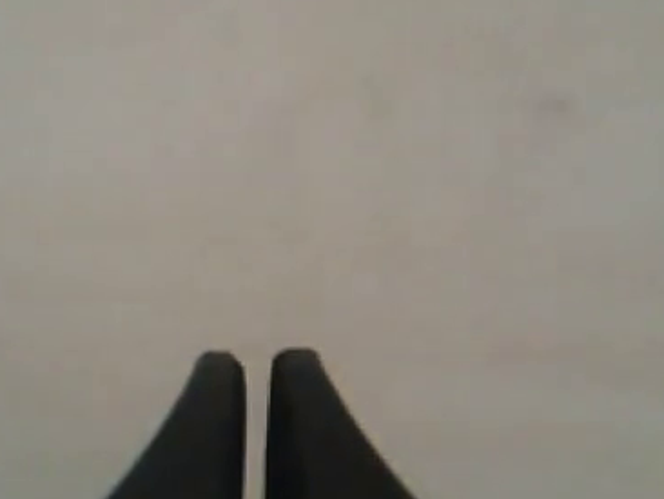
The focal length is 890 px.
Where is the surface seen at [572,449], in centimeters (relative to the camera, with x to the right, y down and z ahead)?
(6.0, 4.9, 23.5)

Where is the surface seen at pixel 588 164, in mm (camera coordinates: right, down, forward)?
(59, -20, 211)

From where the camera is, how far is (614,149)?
21.0cm

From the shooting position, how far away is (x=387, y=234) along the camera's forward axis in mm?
219

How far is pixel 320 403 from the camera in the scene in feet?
0.335

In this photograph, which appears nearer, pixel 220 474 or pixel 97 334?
pixel 220 474

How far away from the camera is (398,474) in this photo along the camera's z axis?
23.9 centimetres

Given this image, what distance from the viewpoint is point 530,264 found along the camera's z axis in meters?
0.219

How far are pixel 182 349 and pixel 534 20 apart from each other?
0.386 ft

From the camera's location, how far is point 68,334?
0.232 meters

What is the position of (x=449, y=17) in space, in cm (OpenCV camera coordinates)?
(2.7, -5.3, 20.3)

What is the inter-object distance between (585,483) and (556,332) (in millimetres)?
41

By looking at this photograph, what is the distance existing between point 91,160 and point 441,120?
0.281ft

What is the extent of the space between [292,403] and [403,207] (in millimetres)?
120

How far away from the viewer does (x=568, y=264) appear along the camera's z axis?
219mm

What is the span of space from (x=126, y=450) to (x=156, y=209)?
0.068 m

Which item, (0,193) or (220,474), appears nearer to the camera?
(220,474)

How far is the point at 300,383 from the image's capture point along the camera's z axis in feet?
0.350

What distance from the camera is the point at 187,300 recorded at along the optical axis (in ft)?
0.744

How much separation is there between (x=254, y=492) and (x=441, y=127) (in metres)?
0.120

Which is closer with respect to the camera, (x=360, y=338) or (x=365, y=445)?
(x=365, y=445)
